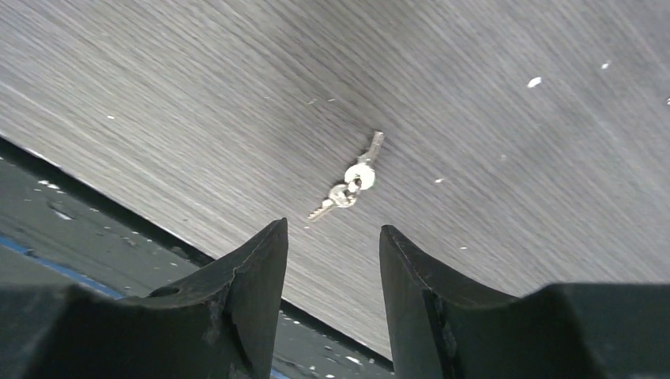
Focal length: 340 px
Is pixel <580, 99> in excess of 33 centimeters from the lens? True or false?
False.
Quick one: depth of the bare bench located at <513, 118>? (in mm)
161 millimeters.
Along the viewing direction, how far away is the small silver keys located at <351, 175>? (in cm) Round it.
18 centimeters.
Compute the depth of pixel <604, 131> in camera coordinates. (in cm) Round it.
16 centimeters.
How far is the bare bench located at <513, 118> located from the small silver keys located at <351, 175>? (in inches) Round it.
3 inches.
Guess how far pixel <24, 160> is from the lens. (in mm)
185 millimeters.
